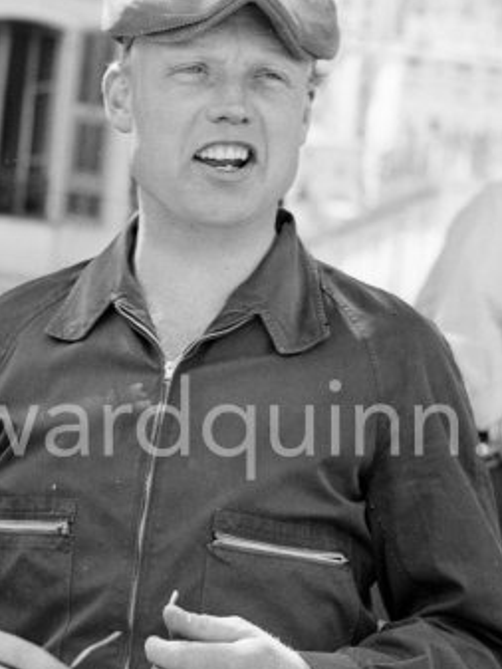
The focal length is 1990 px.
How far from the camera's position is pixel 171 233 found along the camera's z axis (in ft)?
8.04

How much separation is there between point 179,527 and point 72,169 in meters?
21.8

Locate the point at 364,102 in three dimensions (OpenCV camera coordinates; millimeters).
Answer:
(1684, -3450, 30056)

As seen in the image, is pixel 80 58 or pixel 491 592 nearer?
pixel 491 592

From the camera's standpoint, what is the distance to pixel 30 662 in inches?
82.5

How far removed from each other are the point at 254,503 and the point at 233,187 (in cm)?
38

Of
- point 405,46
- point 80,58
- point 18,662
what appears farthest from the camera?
point 405,46

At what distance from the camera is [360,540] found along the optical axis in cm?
236

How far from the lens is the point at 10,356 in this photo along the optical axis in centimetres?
246

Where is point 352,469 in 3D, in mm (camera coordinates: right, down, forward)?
(119, 158, 2331)

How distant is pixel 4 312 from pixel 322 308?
16.0 inches

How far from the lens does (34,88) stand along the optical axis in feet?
79.4

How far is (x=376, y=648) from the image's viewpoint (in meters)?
2.24

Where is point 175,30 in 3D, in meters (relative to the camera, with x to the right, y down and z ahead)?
(-0.09, -0.36, 2.38)

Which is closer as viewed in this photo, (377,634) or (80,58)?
(377,634)

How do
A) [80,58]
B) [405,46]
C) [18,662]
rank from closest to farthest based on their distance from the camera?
[18,662] → [80,58] → [405,46]

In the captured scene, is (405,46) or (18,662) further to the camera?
(405,46)

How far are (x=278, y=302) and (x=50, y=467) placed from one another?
33cm

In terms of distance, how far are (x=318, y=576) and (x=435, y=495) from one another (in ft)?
0.56

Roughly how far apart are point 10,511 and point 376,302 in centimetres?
51

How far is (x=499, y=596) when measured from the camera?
2308 millimetres

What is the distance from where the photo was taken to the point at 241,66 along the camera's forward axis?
7.85 feet

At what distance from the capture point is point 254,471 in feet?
7.48
